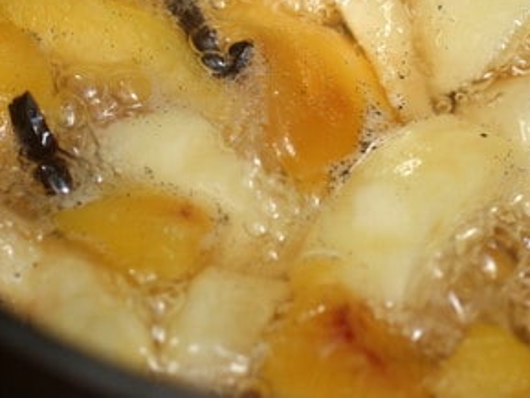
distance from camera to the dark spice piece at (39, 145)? 33.3 cm
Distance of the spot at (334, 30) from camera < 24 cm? Nope
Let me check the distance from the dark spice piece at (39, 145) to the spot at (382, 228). 6.6 cm
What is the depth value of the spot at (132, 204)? 32.1 cm
